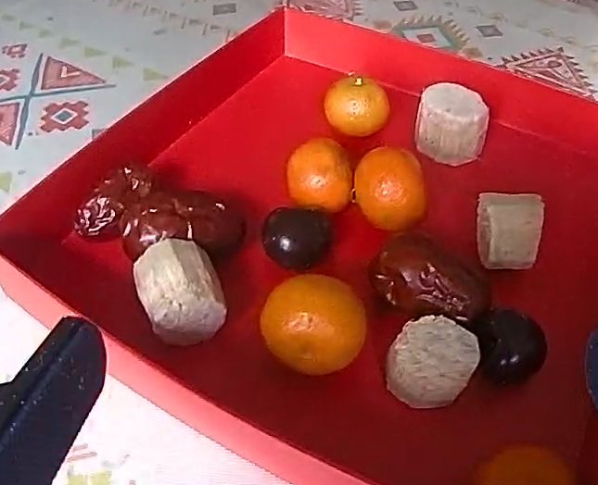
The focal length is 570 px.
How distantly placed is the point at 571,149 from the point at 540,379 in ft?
0.506

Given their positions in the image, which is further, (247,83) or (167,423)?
(247,83)

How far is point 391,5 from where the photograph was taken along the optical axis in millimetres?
426

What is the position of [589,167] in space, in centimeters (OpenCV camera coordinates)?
(16.0, -3.8, 28.4)

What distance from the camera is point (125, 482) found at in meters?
0.178

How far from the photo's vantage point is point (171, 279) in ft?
0.660

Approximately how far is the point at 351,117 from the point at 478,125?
0.065 metres

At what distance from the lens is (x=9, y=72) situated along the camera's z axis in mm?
354

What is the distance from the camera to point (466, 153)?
11.00 inches

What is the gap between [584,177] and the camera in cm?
27.9

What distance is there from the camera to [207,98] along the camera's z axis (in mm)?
307

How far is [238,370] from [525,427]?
4.17 inches

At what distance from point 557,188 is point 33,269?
0.842 feet

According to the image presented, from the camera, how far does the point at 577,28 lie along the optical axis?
0.414m

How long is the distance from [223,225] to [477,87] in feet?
0.561

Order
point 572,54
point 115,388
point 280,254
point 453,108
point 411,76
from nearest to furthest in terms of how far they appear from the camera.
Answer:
point 115,388
point 280,254
point 453,108
point 411,76
point 572,54

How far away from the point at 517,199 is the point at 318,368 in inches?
4.28

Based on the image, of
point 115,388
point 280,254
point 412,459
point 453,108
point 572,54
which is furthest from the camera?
point 572,54

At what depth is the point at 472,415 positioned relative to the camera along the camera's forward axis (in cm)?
19.3

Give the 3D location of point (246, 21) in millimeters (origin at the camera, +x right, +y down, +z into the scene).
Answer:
(-41, -163, 400)

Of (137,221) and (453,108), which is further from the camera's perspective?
(453,108)

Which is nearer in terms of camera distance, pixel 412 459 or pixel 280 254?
pixel 412 459

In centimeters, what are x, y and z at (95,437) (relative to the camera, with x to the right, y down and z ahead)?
(-7.3, 7.2, 18.9)
